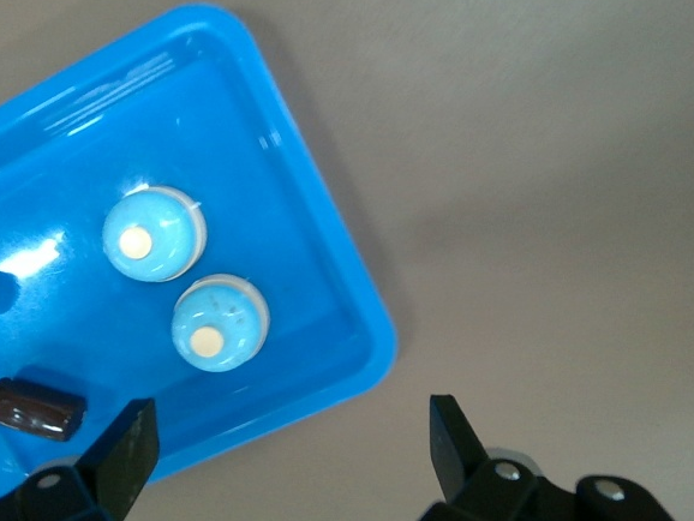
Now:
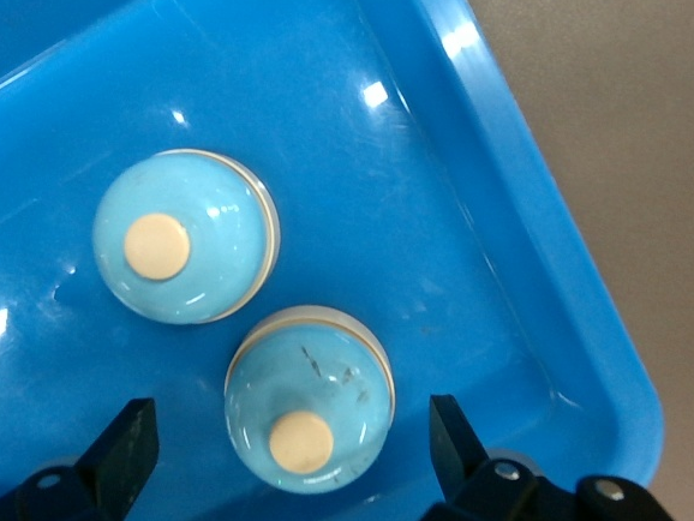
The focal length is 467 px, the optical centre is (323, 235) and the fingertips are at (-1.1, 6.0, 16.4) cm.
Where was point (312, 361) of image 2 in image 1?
[215, 302]
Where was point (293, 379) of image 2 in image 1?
[205, 311]
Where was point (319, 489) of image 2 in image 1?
[220, 369]
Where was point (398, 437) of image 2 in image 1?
[271, 348]
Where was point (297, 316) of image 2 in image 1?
[212, 279]
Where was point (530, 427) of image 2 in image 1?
[342, 345]
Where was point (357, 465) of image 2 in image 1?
[240, 357]
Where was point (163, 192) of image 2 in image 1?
[139, 214]
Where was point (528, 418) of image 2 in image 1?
[343, 339]
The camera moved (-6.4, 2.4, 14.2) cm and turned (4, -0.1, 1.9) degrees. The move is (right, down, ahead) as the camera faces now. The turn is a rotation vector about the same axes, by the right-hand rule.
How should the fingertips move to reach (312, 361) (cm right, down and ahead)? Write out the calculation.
Match in image 1: (215, 302)
Lens distortion: small
Corrected for the turn = (215, 302) rotated by (-4, 0.1, -1.9) degrees = (217, 339)
Shift in x = 217 - 312 = -95 px
Pixels from centre = 217 - 323 = -106 px
Depth = (focal length × move right - pixels from centre × move ahead) / shift = (467 × (-6.4) - (-106) × 14.2) / (-95) = (-2988.8 - (-1505.2)) / (-95) = -1483.6 / (-95) = 15.6 cm
Right of the camera = (x - centre x) × depth / focal length = (312 - 323) × 15.6 / 467 = -0.4 cm
Down from the camera = (y - centre y) × depth / focal length = (361 - 235) × 15.6 / 467 = 4.2 cm
From the fingertips = (right, down, depth) - fingertips = (-0.4, 4.2, 15.6) - (-1.1, 6.0, 16.4) = (0.7, -1.8, -0.8) cm
Between the fingers? no
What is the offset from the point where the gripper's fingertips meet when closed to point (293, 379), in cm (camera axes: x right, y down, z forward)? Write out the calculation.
Match in image 1: (205, 311)
Lens distortion: small
Corrected for the turn = (205, 311) rotated by (-4, 0.1, -1.9) degrees = (207, 349)
Shift in x = 207 - 293 = -86 px
Pixels from centre = 207 - 323 = -116 px
Depth = (focal length × move right - pixels from centre × move ahead) / shift = (467 × (-6.4) - (-116) × 14.2) / (-86) = (-2988.8 - (-1647.2)) / (-86) = -1341.6 / (-86) = 15.6 cm
Right of the camera = (x - centre x) × depth / focal length = (293 - 323) × 15.6 / 467 = -1.0 cm
Down from the camera = (y - centre y) × depth / focal length = (379 - 235) × 15.6 / 467 = 4.8 cm
From the fingertips = (right, down, depth) - fingertips = (-1.0, 4.8, 15.6) - (-1.1, 6.0, 16.4) = (0.1, -1.2, -0.8) cm
Between the fingers? maybe
